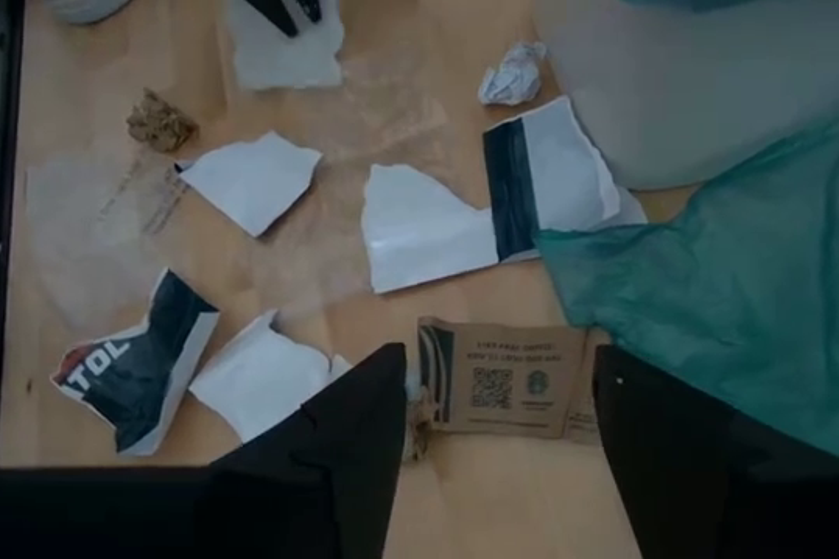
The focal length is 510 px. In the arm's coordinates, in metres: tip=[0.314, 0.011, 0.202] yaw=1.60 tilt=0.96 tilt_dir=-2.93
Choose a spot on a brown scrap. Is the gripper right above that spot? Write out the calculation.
Brown scrap: pixel (159, 125)
Going straight down, the gripper lands at: (567, 507)
Offset right in the image ≈ -0.271 m
Offset up in the image ≈ 0.270 m
Image right, in the arm's axes = (cos(yaw), sin(yaw)) = (cos(1.60), sin(1.60)) = (-0.029, 1.000)
Image up, in the arm's axes = (-sin(yaw), cos(yaw)) = (-1.000, -0.029)
Move = offset right × image right + offset up × image up = -0.271 × (-0.029, 1.000) + 0.270 × (-1.000, -0.029) = (-0.262, -0.279) m
Target = tip + move = (0.314, 0.011) + (-0.262, -0.279) = (0.052, -0.268) m
Distance to move = √((-0.262)² + (-0.279)²) = 0.383 m
Lined up (within 0.02 m)? 0.383 ≥ 0.02, so no
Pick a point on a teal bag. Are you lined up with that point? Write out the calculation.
Teal bag: pixel (769, 295)
Going straight down, the gripper lands at: (567, 507)
Offset right in the image ≈ 0.112 m
Offset up in the image ≈ 0.086 m
Image right, in the arm's axes = (cos(yaw), sin(yaw)) = (cos(1.60), sin(1.60)) = (-0.029, 1.000)
Image up, in the arm's axes = (-sin(yaw), cos(yaw)) = (-1.000, -0.029)
Move = offset right × image right + offset up × image up = 0.112 × (-0.029, 1.000) + 0.086 × (-1.000, -0.029) = (-0.089, 0.110) m
Target = tip + move = (0.314, 0.011) + (-0.089, 0.110) = (0.225, 0.121) m
Distance to move = √((-0.089)² + 0.110²) = 0.141 m
Lined up (within 0.02 m)? 0.141 ≥ 0.02, so no
